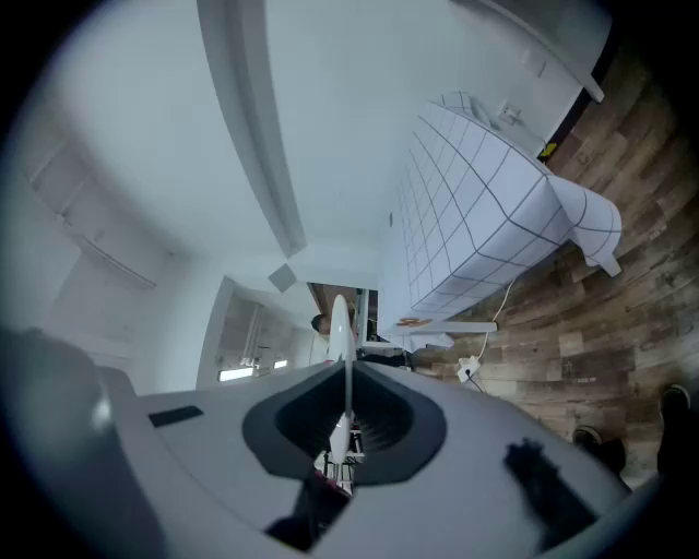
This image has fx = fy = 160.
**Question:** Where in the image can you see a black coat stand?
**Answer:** I don't see any black coat stand in this image.

